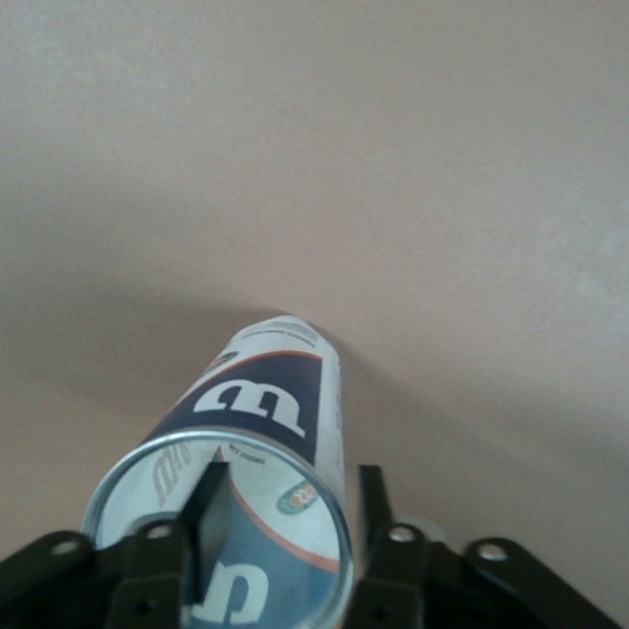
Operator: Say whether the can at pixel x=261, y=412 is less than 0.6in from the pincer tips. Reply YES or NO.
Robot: NO
